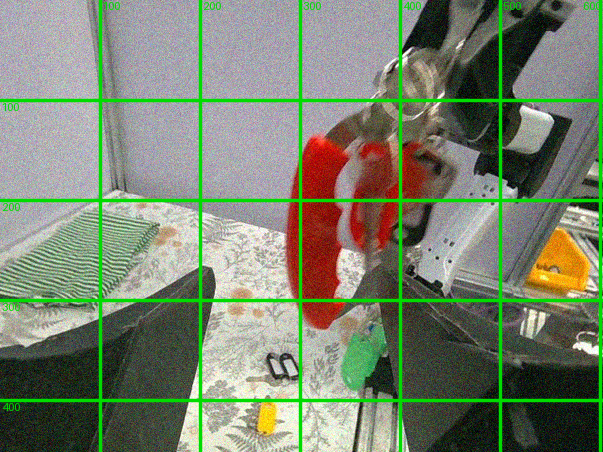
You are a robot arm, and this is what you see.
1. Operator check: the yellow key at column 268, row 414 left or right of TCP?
left
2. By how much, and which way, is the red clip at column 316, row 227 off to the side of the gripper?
right 0.9 centimeters
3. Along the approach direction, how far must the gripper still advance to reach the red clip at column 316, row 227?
about 1.2 centimeters
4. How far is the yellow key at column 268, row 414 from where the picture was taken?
about 47.9 centimeters
